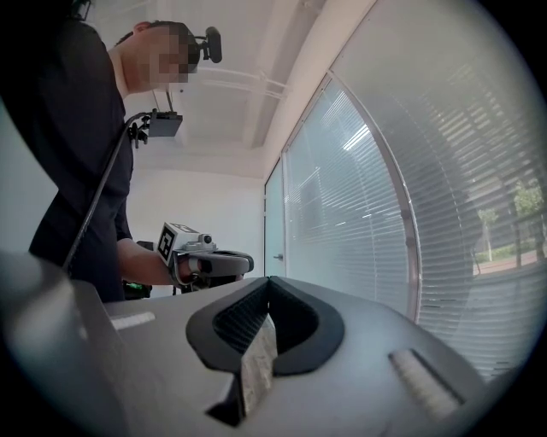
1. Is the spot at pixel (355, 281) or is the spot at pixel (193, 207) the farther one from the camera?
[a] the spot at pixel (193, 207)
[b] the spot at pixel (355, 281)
[a] the spot at pixel (193, 207)
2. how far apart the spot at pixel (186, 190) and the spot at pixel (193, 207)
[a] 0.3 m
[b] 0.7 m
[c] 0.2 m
[a] 0.3 m
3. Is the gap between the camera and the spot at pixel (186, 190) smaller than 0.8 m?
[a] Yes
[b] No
[b] No
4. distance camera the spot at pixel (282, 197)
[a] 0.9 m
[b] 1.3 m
[b] 1.3 m
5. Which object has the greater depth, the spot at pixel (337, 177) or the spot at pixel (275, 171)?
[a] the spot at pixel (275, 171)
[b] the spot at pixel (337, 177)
[a] the spot at pixel (275, 171)
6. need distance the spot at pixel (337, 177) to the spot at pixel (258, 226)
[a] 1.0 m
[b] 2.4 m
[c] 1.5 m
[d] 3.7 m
[c] 1.5 m
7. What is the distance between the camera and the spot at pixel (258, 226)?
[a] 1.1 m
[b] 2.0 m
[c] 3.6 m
[b] 2.0 m
